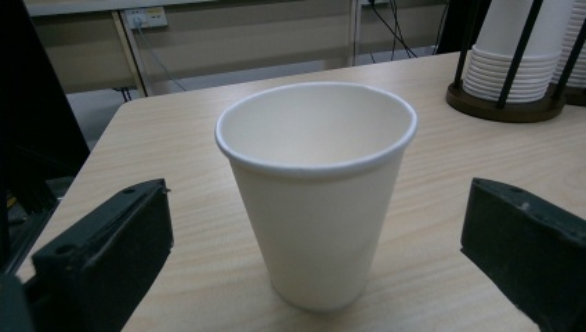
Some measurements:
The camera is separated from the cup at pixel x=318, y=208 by 9.8 cm.
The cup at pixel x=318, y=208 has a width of 6.3 cm.
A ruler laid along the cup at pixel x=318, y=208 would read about 9.6 cm.
